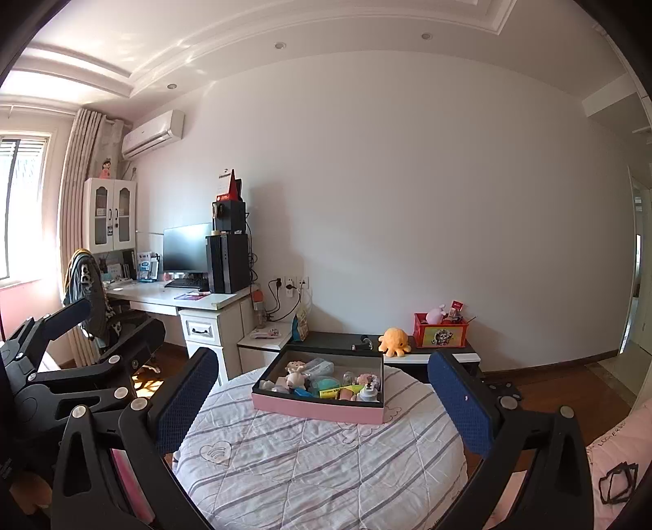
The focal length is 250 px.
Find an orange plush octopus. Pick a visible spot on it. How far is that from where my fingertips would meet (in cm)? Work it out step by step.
Where the fingertips would meet: at (323, 348), depth ≈ 12.9 cm
Orange plush octopus: at (393, 341), depth ≈ 135.3 cm
Ahead = object depth - fingertip depth = 135.3 - 12.9 = 122.4 cm
Right of the fingertips ≈ 40.9 cm
Down from the fingertips ≈ 31.2 cm
Total distance = √(ahead² + right² + down²) = √(122.4² + 40.9² + 31.2²) = 132.8 cm
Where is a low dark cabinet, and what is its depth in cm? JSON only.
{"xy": [338, 341], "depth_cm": 158.5}
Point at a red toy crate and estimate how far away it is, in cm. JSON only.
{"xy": [439, 330], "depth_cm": 137.3}
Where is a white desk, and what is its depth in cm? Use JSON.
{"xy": [192, 305], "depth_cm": 129.7}
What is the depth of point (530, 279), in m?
1.37
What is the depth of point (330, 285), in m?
1.68
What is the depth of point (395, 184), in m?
1.50
